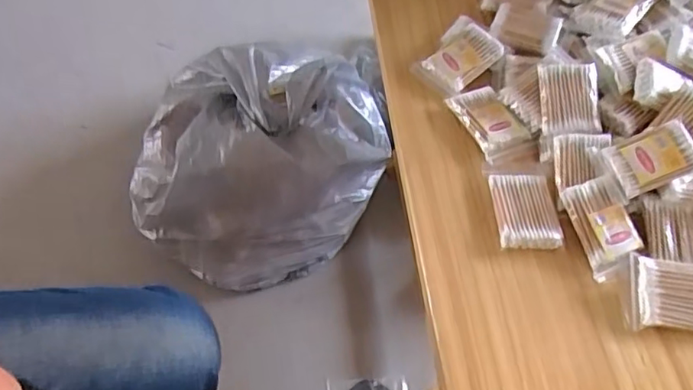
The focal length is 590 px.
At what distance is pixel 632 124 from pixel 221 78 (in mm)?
701

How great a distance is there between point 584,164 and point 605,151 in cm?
2.4

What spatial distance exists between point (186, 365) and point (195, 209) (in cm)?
49.5

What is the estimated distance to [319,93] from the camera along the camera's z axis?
1.03 meters

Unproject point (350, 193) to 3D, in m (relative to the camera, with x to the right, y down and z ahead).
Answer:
(0.007, -0.004, 1.080)

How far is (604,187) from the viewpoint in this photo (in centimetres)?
54.3

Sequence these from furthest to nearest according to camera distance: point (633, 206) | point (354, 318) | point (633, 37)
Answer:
point (354, 318)
point (633, 37)
point (633, 206)

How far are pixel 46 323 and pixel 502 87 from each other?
1.605 ft

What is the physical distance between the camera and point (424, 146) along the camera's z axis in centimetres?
61.7

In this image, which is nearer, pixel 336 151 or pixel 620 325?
pixel 620 325

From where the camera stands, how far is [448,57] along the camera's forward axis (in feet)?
2.14

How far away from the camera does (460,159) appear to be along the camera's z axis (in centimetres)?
60.0

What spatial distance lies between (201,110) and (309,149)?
0.821 feet

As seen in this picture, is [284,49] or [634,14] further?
[284,49]

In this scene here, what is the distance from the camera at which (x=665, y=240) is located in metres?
0.55

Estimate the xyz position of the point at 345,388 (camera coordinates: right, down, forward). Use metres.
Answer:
(-0.001, 0.155, 0.470)

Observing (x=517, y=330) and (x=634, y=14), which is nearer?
(x=517, y=330)

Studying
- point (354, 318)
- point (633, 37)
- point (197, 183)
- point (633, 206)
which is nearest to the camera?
point (633, 206)

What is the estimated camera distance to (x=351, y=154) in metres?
1.03

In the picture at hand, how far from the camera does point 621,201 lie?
53.8cm

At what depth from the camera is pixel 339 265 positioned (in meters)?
1.08

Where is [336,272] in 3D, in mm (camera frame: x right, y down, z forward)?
(-19, 144, 1086)
